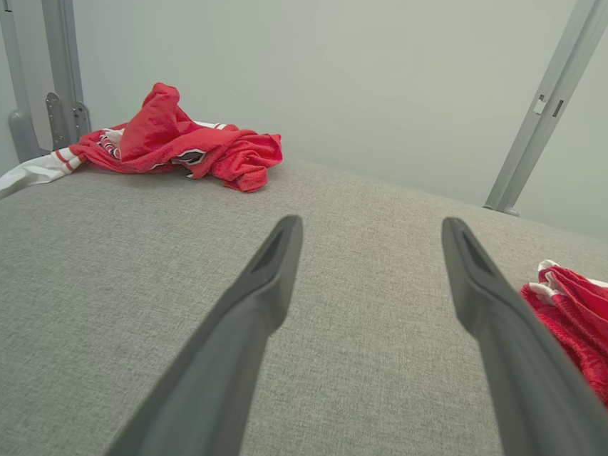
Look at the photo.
Subtracting the depth of the spot at pixel (333, 430) from that of the spot at pixel (364, 214) gives 18 centimeters.
In camera coordinates, the spot at pixel (295, 176) has a depth of 44 centimeters.
The range from the camera to the spot at pixel (421, 372) is 23 centimeters.
